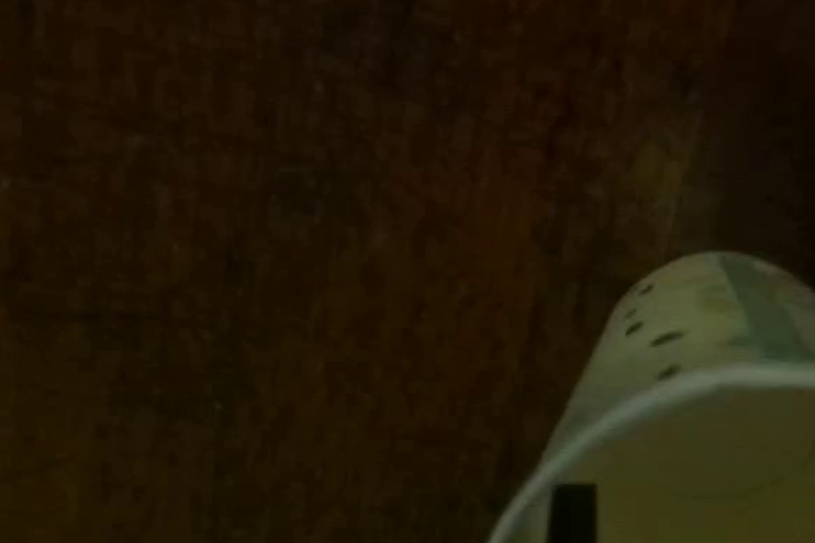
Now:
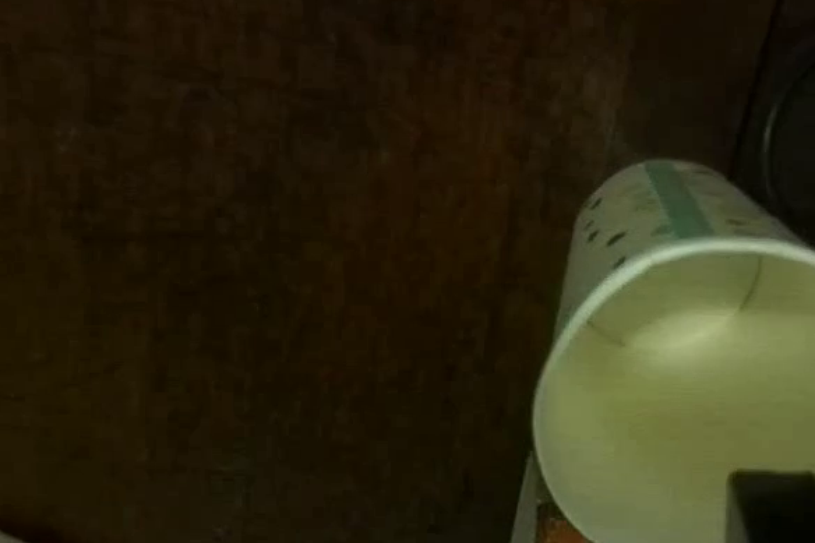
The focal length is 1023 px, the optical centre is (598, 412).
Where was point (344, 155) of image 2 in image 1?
[329, 233]
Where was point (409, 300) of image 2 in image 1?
[404, 414]
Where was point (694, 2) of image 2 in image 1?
[786, 66]
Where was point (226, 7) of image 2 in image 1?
[190, 44]
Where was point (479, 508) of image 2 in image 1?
out of view
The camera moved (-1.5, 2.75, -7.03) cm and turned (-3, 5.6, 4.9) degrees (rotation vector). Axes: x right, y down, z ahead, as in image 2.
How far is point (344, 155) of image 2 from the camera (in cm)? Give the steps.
Same point in image 1: (329, 233)
Lens distortion: small
Corrected for the turn = (329, 233) rotated by (3, -5.6, -4.9) degrees = (198, 200)
Parallax in x = 198 - 344 = -146 px
Pixels from centre = 198 - 598 = -400 px
Depth = (focal length · move right - pixels from centre · move ahead) / parallax = (1023 · (-1.5) - (-400) · (-7.03)) / (-146) = (-1534.5 - 2812) / (-146) = -4346.5 / (-146) = 29.8 cm
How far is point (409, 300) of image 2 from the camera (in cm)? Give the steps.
Same point in image 1: (404, 414)
Lens distortion: small
Corrected for the turn = (404, 414) rotated by (3, -5.6, -4.9) degrees = (297, 381)
Parallax in x = 297 - 409 = -112 px
Pixels from centre = 297 - 598 = -301 px
Depth = (focal length · move right - pixels from centre · move ahead) / parallax = (1023 · (-1.5) - (-301) · (-7.03)) / (-112) = (-1534.5 - 2116.03) / (-112) = -3650.53 / (-112) = 32.6 cm
